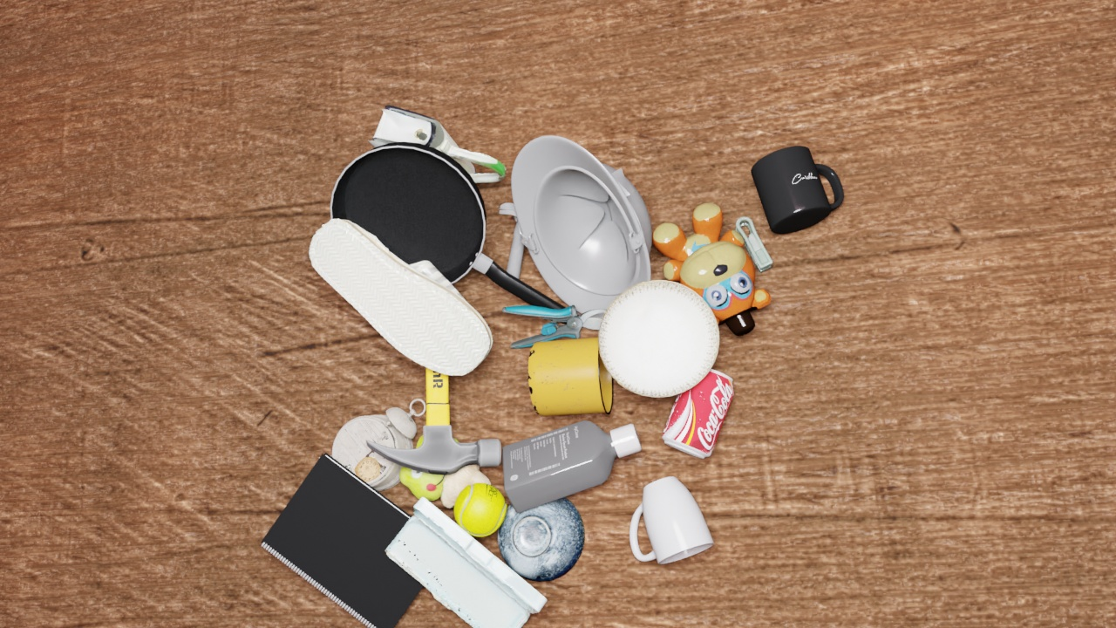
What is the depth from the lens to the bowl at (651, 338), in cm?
99.7
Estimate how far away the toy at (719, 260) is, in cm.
102.8
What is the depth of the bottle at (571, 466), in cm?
100.8
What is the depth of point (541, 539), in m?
0.978
